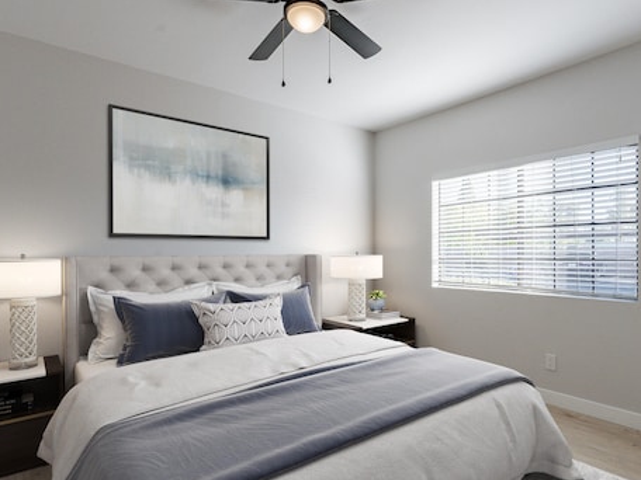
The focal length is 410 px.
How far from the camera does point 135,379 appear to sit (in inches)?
80.2

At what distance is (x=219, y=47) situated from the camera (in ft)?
9.39

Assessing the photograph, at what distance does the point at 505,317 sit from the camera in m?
3.43

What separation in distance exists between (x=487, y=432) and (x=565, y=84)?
2728mm

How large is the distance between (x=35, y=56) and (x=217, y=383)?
2.52 meters

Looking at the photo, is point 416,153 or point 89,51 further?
point 416,153

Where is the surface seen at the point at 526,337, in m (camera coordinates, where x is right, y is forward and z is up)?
(1.74, 3.28, -0.82)

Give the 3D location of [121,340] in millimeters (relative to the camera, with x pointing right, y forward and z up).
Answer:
(-1260, 2679, -647)

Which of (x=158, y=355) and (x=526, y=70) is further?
(x=526, y=70)

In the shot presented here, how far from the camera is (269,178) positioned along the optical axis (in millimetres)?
3856

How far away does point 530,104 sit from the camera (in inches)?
129

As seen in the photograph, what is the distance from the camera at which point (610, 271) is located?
2.84 metres

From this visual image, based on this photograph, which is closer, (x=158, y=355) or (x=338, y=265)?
(x=158, y=355)

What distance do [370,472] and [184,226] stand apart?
2578 mm

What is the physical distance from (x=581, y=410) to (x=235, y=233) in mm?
3129

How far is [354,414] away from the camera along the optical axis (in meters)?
1.58

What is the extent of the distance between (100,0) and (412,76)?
7.01 feet

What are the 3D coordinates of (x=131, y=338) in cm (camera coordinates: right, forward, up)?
(-113, 253, -60)

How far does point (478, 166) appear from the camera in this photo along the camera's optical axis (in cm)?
368

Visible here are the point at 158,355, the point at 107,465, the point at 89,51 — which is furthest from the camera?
the point at 89,51

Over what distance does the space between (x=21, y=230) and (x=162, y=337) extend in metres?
1.21

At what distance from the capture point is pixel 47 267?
257cm

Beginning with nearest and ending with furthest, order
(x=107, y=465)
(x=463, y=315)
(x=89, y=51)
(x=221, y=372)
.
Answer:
(x=107, y=465), (x=221, y=372), (x=89, y=51), (x=463, y=315)
